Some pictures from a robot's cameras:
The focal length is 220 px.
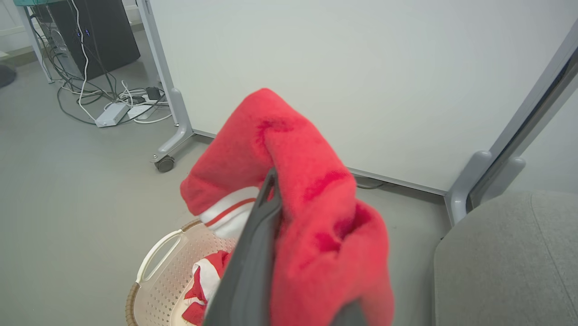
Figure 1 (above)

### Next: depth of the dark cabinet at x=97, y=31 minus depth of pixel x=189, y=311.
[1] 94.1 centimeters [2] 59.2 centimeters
1

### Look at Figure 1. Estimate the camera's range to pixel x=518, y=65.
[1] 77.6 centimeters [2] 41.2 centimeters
2

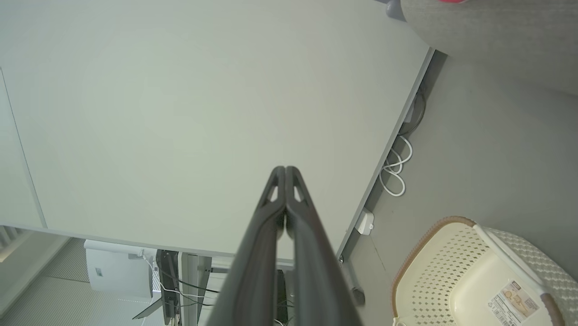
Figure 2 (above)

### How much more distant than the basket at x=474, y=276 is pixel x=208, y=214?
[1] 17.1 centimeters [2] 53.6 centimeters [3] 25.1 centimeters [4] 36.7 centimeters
4

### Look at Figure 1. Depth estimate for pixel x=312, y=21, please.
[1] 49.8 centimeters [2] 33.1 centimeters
1

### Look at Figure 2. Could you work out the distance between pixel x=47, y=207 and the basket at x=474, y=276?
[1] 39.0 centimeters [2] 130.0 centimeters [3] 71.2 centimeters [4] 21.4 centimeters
2

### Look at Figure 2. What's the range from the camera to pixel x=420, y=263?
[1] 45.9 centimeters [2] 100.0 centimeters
1

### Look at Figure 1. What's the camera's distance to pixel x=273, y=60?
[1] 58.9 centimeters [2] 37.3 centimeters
1

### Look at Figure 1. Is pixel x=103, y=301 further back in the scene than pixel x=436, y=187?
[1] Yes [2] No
2

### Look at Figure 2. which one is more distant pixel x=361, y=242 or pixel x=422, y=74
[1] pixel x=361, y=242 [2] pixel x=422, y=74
1

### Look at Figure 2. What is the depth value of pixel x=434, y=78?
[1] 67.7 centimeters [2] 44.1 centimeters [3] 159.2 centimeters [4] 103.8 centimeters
1

